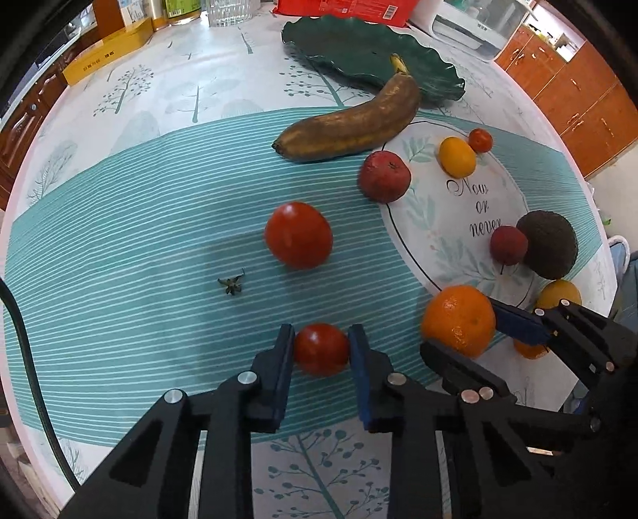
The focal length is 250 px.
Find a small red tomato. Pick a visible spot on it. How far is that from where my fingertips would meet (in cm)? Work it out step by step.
Where the fingertips would meet: pixel (317, 334), depth ~ 13.1 cm
Small red tomato: pixel (321, 349), depth ~ 10.7 cm
Forward = object depth - fingertip depth = 10.7 - 13.1 = -2.4 cm
Right of the fingertips ~ 0.2 cm
Down from the fingertips ~ 0.1 cm
Straight-line distance = sqrt(forward**2 + right**2 + down**2) = sqrt((-2.4)**2 + 0.2**2 + 0.1**2) = 2.4 cm
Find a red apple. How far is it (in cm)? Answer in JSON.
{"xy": [384, 176], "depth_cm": 13.6}
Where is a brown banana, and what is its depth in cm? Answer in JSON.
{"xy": [351, 123], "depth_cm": 13.8}
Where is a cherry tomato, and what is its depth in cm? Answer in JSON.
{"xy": [479, 139], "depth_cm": 18.4}
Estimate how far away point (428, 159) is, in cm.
18.1
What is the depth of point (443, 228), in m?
0.164
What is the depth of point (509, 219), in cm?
18.4
